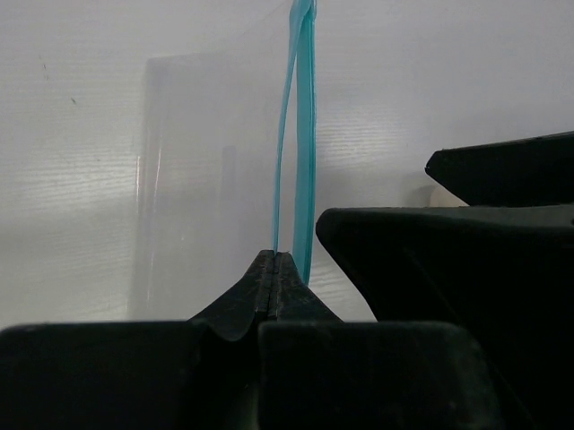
[request] What's the camera's distance to the surface at (447,79)? Report lengths in m.
[reply] 0.312 m
[request] Checking: how far is the surface at (346,129) from my camera right now? Report lengths in m.
[reply] 0.297 m
[request] Find the distance between the surface at (387,71) and the surface at (354,153). Report lengths in m.
[reply] 0.077 m
